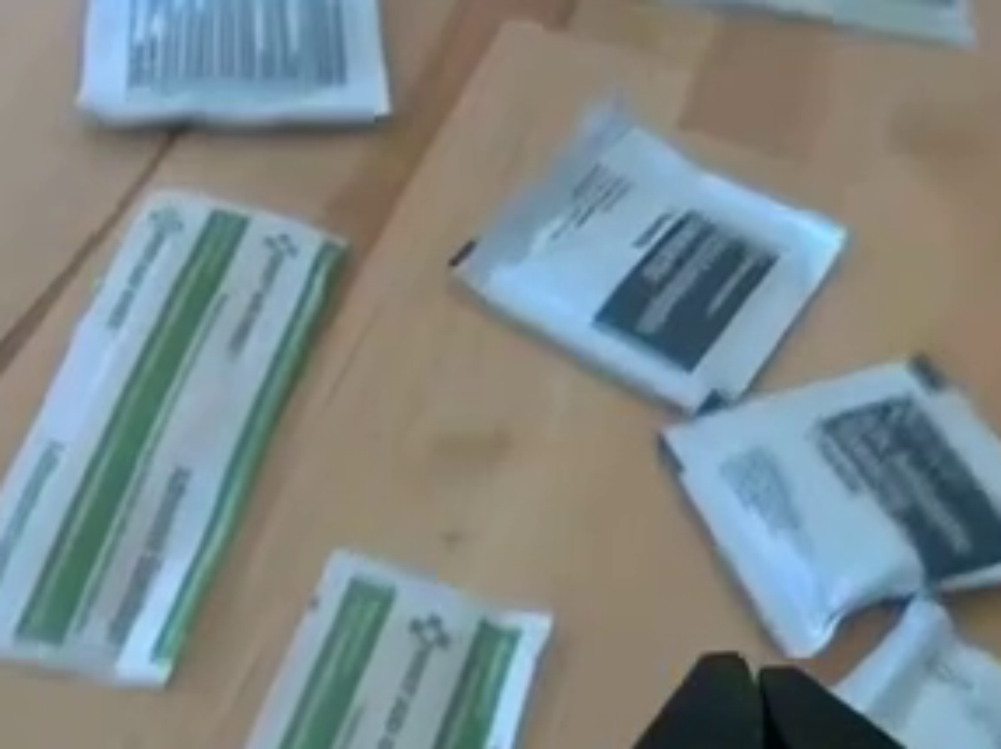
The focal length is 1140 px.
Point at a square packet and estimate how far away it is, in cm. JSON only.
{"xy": [659, 264], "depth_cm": 21.0}
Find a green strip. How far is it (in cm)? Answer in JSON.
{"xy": [169, 351], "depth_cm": 18.4}
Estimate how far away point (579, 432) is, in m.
0.189
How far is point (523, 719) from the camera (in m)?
0.161
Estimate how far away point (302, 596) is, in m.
0.166
